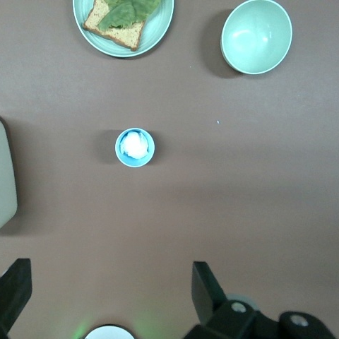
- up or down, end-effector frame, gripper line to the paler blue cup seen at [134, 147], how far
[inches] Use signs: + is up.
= +3.1
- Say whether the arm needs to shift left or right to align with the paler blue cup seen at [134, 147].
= right
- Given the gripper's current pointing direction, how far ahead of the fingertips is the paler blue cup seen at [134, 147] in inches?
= 17.1
